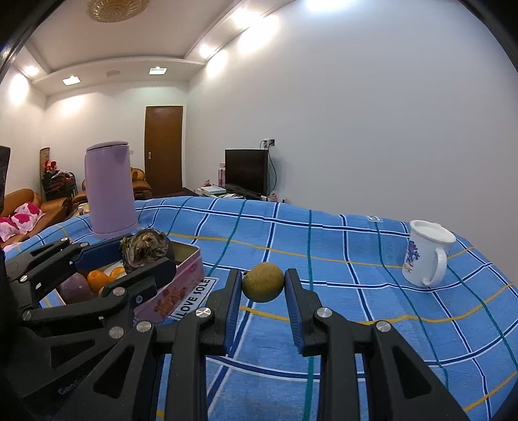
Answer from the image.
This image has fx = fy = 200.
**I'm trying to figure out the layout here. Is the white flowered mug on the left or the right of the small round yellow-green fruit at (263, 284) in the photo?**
Right.

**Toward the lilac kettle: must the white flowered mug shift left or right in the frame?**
Left.

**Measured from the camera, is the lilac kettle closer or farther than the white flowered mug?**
Farther.

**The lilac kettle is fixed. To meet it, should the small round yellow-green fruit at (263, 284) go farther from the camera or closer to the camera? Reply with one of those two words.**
Farther.

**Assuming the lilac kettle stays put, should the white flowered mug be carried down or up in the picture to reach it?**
Up.

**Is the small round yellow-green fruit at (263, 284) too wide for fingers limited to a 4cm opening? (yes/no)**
No.

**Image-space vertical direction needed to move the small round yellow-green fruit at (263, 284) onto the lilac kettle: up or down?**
Up.

